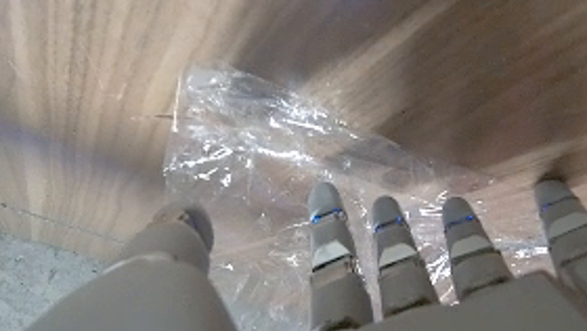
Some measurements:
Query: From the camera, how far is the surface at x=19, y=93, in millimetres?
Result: 235 mm.
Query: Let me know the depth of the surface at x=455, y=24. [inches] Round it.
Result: 5 in.
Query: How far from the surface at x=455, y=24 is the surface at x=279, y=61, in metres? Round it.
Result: 0.06 m.
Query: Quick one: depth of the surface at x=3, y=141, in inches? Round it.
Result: 12 in.
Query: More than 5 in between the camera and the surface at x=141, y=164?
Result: Yep.
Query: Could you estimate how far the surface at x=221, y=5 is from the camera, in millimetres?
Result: 141 mm.
